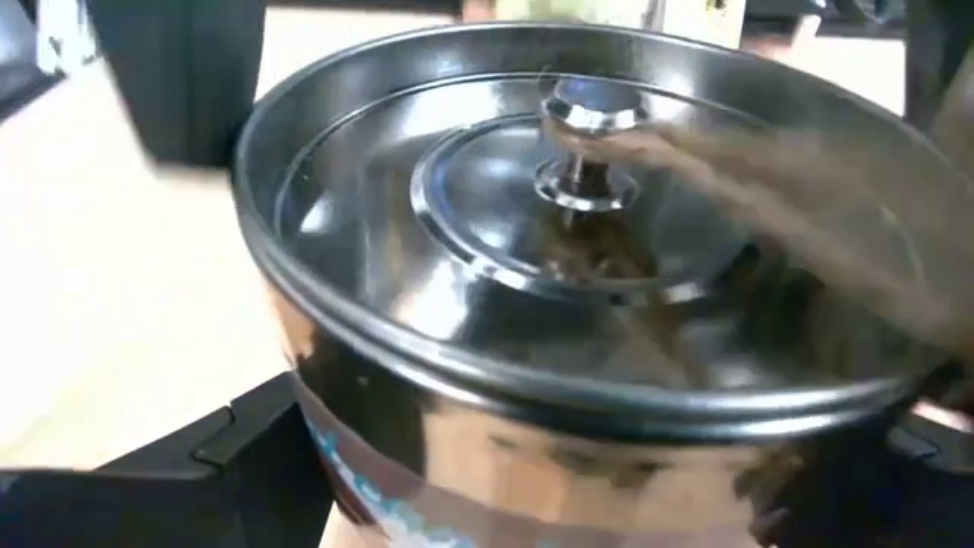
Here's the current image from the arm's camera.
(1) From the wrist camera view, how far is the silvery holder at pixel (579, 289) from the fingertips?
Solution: 30 millimeters.
